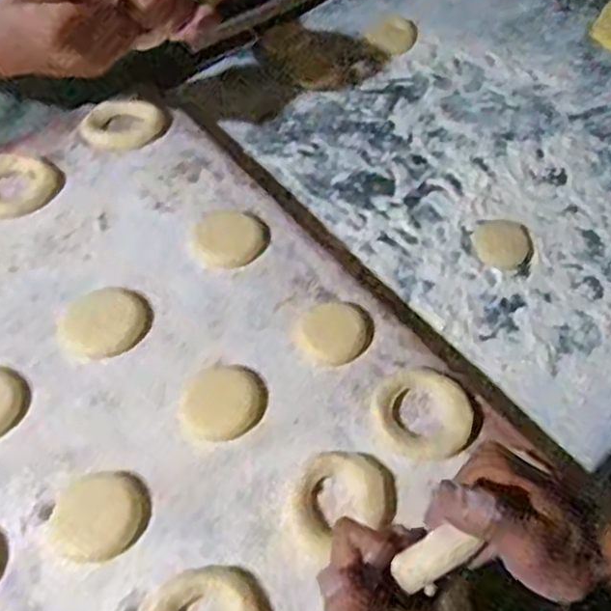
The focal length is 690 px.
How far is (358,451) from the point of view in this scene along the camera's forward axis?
541 mm

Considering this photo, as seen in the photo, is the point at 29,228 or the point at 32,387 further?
the point at 29,228

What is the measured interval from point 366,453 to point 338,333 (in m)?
0.100

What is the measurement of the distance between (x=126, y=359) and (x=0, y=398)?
9.1cm

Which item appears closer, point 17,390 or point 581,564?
point 581,564

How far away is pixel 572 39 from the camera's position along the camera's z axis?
81.6 cm

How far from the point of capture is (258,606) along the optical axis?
49.3cm

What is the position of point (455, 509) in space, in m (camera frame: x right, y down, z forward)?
(0.074, 0.098, 0.349)

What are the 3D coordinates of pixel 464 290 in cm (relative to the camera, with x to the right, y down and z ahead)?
(15.0, -1.4, 64.5)

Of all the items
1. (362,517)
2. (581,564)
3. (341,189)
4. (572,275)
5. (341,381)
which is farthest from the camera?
(341,189)

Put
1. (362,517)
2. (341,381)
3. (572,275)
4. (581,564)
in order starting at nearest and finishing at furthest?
(581,564) < (362,517) < (341,381) < (572,275)

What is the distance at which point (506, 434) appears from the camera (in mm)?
538

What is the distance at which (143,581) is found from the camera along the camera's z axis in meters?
0.505

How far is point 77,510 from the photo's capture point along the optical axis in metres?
0.531

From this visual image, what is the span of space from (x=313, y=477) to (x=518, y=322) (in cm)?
23.8

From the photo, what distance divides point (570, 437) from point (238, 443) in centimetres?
26.6

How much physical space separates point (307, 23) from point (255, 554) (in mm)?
616

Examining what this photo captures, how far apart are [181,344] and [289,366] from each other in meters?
0.088

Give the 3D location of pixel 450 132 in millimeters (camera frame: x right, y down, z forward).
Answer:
(161, -192, 746)

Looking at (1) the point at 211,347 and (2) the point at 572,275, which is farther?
(2) the point at 572,275

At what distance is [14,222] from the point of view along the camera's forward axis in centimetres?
67.2

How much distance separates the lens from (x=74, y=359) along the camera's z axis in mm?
594

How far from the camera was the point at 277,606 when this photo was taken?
49.0cm
